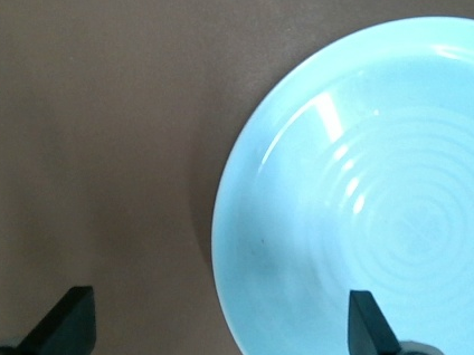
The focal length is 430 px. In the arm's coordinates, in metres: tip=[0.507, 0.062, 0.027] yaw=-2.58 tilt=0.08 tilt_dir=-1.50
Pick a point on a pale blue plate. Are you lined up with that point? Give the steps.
Pale blue plate: pixel (424, 166)
Spot straight below the gripper: (226, 284)
Gap right in the image ≈ 0.090 m
Gap up in the image ≈ 0.047 m
Image right, in the arm's axes = (cos(yaw), sin(yaw)) = (cos(-2.58), sin(-2.58)) = (-0.846, -0.533)
Image up, in the arm's axes = (-sin(yaw), cos(yaw)) = (0.533, -0.846)
Move = gap right × image right + gap up × image up = 0.090 × (-0.846, -0.533) + 0.047 × (0.533, -0.846) = (-0.051, -0.088) m
Target = tip + move = (0.507, 0.062) + (-0.051, -0.088) = (0.456, -0.026) m
Length of the move = √((-0.051)² + (-0.088)²) = 0.102 m
Lined up (within 0.02 m)? 0.102 ≥ 0.02, so no
